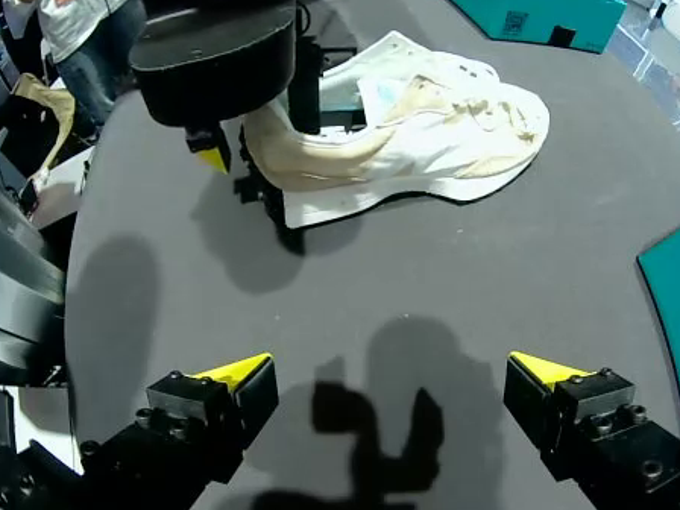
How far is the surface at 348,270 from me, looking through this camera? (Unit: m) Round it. I'd estimate 0.26 m.
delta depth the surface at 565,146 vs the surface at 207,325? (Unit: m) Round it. Approximately 0.05 m.
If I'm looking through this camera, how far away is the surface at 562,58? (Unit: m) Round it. About 0.38 m from the camera.
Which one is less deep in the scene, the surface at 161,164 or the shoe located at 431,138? The shoe located at 431,138 is closer to the camera.
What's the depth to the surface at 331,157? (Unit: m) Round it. Roughly 0.21 m from the viewpoint.
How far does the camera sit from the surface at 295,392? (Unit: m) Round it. It's 0.22 m away.
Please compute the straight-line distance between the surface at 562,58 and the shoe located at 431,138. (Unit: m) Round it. approx 0.43 m
